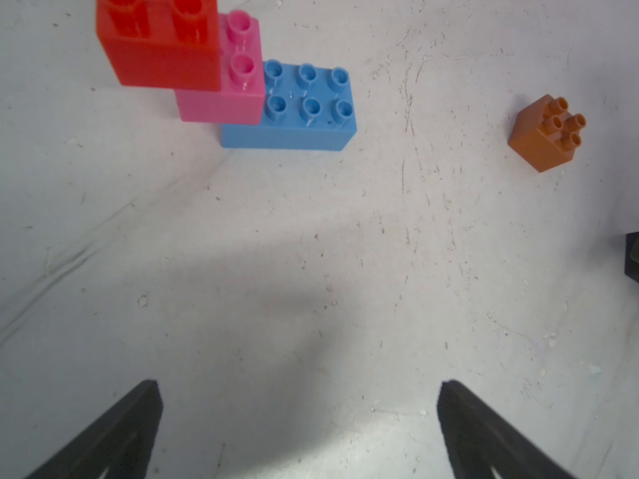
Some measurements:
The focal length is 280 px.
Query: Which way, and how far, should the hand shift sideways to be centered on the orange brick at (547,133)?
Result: 6.0 inches to the right
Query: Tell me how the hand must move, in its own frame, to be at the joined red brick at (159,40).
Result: 1.6 inches to the left; 3.9 inches up; 1.2 inches forward
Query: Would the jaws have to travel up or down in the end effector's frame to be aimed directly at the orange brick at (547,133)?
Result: up
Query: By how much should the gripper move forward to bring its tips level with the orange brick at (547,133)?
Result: 4.8 inches
